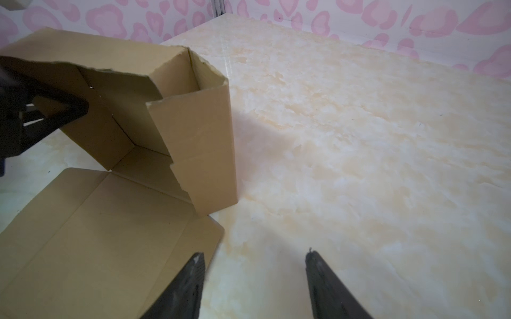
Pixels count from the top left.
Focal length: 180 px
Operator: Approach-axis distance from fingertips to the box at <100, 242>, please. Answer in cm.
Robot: 8.2 centimetres
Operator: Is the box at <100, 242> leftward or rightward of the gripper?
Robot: left
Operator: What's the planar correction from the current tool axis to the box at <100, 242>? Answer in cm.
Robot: left 18.0 centimetres, down 8.5 centimetres
